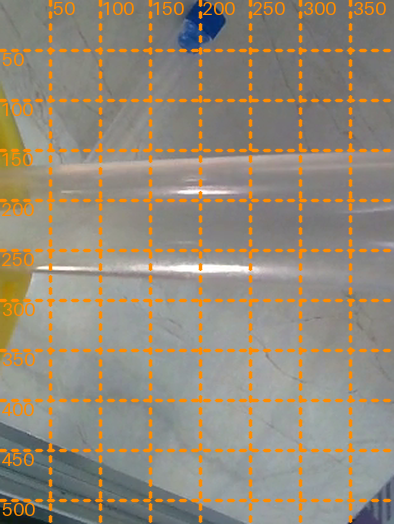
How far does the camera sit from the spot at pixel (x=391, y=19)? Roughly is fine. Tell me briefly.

It's about 25 centimeters away.

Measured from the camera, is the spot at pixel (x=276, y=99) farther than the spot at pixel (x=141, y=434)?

no

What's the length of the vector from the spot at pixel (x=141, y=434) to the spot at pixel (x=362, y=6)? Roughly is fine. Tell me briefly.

Close to 28 centimeters.

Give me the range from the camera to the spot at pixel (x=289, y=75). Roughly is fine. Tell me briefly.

I'd estimate 25 centimeters.

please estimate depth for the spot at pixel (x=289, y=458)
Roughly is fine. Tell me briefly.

The depth is 39 centimeters.

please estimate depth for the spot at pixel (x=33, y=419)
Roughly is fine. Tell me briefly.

Roughly 28 centimeters.

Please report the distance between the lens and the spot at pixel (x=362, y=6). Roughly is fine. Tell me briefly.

Somewhere near 24 centimeters.

